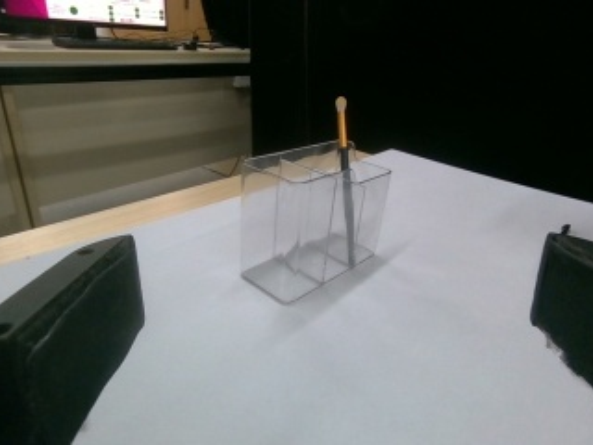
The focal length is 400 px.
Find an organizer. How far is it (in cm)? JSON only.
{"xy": [312, 204], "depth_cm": 28.3}
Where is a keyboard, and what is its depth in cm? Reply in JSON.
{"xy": [162, 45], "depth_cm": 158.1}
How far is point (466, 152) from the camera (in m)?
1.24
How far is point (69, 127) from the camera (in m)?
1.36
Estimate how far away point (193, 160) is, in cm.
182.0
